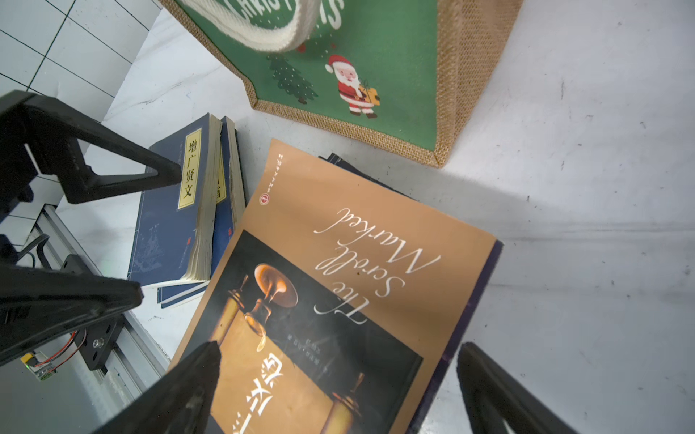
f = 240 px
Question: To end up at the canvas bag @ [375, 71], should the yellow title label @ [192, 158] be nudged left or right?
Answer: right

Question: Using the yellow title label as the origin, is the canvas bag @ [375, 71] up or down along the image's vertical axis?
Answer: up

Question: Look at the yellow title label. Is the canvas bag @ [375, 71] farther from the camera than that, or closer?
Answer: closer

